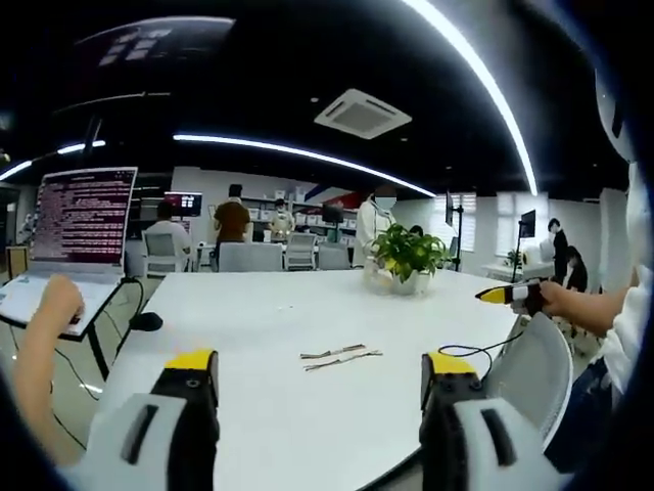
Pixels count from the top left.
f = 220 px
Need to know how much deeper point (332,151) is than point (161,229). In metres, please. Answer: about 2.38 meters
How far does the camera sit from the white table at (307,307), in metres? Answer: about 0.73 meters
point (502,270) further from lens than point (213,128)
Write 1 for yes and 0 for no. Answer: 0
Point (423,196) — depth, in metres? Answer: about 5.75 meters
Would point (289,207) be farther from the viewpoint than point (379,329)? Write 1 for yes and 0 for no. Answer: 1
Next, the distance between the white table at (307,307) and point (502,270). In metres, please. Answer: about 3.09 meters
